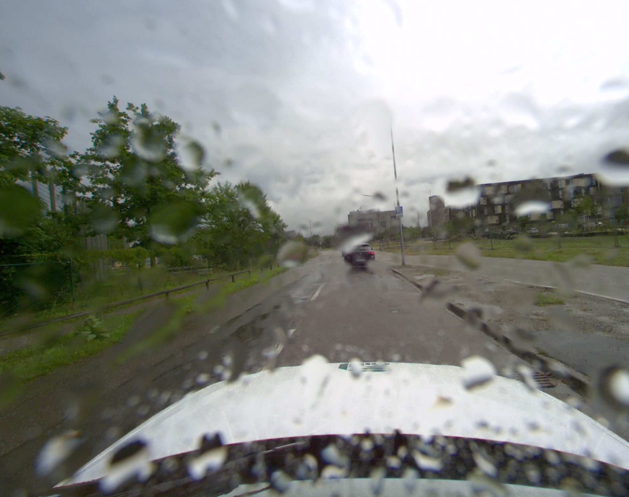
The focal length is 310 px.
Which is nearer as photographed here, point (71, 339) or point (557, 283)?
point (71, 339)

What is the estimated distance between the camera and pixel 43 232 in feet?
38.4

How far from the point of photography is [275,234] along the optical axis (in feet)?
148

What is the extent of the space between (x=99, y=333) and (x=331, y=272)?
1056 centimetres

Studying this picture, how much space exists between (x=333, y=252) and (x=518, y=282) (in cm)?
1028

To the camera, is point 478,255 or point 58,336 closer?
point 58,336

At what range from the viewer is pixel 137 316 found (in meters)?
8.15

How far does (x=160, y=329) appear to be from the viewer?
309 inches

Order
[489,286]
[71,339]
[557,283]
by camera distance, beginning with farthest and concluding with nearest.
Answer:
[489,286] > [557,283] > [71,339]

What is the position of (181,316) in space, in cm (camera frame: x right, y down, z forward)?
(-331, 172, 864)

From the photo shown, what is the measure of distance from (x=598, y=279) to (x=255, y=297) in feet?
30.7

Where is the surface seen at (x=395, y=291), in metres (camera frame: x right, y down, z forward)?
(2.49, 1.28, 9.25)

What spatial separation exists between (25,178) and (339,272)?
40.9 feet

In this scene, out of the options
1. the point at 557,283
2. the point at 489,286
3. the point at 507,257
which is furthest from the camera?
the point at 507,257

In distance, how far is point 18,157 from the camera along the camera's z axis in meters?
11.7

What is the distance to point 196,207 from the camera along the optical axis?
1876 centimetres

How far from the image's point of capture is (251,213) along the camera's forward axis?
118 feet

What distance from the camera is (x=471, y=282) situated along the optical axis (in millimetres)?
9026

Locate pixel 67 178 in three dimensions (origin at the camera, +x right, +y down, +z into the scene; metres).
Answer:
(-13.21, -3.80, 19.20)

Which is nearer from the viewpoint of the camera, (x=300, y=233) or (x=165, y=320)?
(x=165, y=320)

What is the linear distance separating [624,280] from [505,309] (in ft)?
11.4

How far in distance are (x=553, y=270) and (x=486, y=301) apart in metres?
4.37

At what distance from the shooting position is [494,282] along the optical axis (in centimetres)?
848
